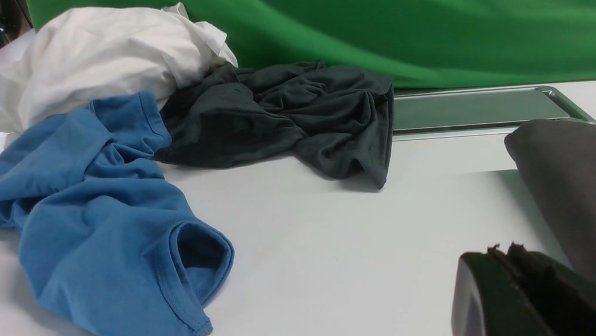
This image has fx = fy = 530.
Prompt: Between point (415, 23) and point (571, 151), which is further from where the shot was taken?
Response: point (415, 23)

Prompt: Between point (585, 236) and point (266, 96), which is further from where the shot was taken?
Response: point (266, 96)

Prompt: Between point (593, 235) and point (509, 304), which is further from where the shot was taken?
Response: point (593, 235)

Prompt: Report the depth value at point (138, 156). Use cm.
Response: 45.5 cm

